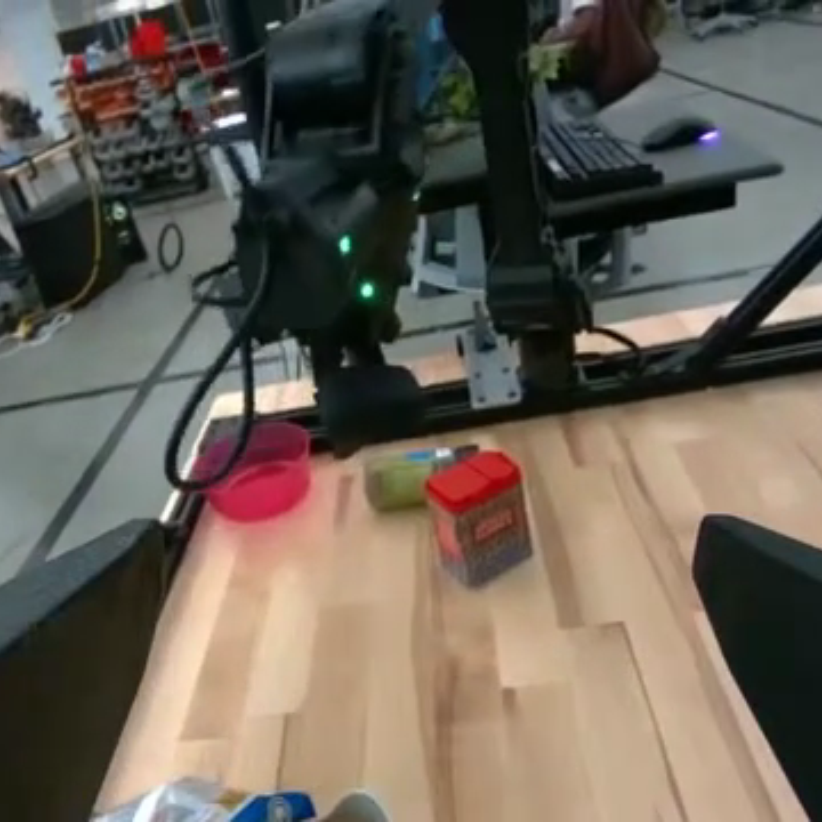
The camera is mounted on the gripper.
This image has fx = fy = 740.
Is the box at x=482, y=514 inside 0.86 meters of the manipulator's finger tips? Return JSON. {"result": true}
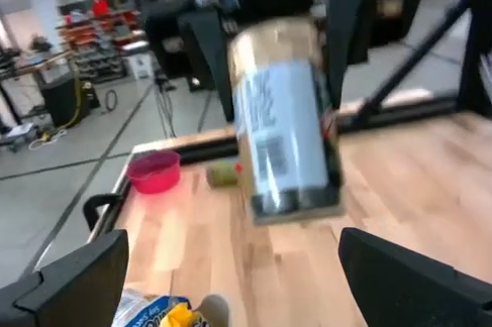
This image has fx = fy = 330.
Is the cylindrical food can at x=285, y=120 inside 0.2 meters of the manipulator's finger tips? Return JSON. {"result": true}
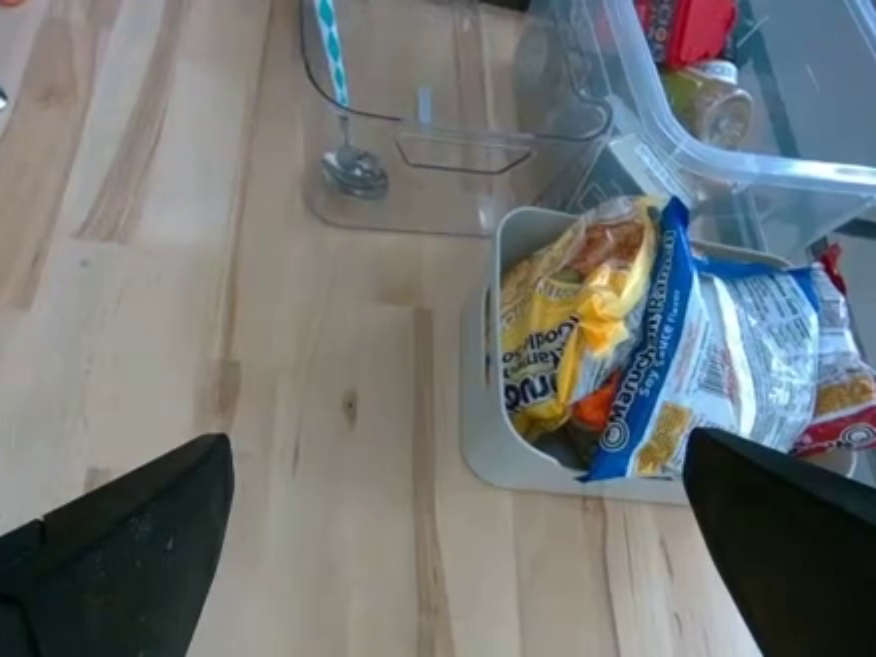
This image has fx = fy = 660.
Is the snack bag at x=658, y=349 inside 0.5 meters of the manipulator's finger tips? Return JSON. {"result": true}
